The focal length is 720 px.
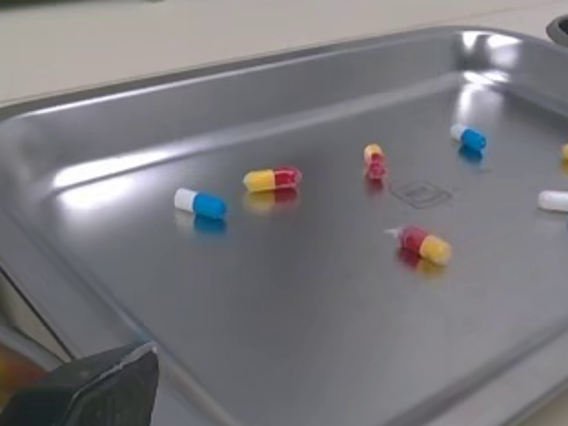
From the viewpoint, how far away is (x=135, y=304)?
20.9 centimetres

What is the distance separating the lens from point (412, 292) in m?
0.22

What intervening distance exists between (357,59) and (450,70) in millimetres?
63

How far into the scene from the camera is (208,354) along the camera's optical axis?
191mm

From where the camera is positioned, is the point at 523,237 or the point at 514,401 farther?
the point at 523,237

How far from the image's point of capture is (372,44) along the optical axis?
0.37 m

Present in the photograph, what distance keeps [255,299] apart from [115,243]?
54 millimetres

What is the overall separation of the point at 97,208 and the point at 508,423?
0.17m

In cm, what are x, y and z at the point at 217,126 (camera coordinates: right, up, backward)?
(-2.7, 3.6, -31.6)

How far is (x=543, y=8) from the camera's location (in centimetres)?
54.7

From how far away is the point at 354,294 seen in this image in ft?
0.72

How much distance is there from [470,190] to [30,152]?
0.16 metres

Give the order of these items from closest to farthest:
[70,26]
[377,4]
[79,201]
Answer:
[79,201] < [70,26] < [377,4]

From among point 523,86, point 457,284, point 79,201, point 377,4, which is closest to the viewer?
point 457,284

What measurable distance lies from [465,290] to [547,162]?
0.11m

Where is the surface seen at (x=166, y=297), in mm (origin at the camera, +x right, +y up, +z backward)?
(-34, -25, -212)

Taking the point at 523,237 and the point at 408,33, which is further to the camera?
the point at 408,33

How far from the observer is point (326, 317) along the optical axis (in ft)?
0.68

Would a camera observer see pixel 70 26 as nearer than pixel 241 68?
No

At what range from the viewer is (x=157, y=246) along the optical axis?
0.24 metres

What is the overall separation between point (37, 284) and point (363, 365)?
0.277ft

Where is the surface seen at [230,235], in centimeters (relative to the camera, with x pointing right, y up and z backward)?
(-1.7, -0.8, -24.5)

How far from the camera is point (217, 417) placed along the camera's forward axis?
16.9cm
